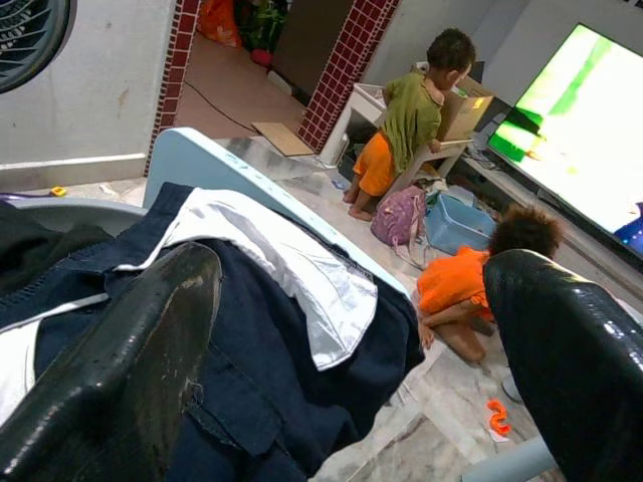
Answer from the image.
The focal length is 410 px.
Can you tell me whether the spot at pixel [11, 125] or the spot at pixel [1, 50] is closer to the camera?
spot at pixel [1, 50]
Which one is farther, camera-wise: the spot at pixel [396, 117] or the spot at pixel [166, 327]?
spot at pixel [396, 117]
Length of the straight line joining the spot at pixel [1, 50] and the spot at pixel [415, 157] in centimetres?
133.2
